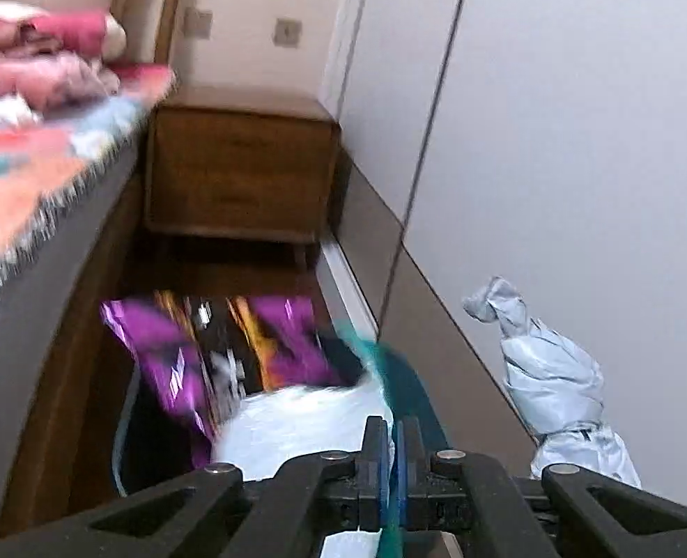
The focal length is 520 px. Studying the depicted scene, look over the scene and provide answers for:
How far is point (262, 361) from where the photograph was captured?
429mm

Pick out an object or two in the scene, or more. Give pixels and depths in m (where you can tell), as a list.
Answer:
- thin teal sheet (397, 375)
- wooden nightstand (242, 175): 1.299 m

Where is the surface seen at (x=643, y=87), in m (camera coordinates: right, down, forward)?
(0.265, -0.176, 0.390)

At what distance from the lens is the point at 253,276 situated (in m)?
1.426

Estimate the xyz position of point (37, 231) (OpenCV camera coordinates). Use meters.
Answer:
(-0.346, -0.055, 0.514)

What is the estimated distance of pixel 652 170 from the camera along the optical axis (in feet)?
1.256

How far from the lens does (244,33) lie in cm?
146.0

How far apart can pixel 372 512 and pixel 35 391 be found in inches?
22.36

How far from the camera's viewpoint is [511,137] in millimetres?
610

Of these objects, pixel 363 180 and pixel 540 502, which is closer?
pixel 540 502

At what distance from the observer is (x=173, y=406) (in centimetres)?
30.3

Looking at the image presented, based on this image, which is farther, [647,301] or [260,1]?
[260,1]

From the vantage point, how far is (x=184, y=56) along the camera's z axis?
4.741 ft

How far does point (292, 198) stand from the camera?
1.359m

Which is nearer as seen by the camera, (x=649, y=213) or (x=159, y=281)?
(x=649, y=213)

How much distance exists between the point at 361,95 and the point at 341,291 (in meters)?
0.509

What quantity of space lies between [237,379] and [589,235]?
0.351 m
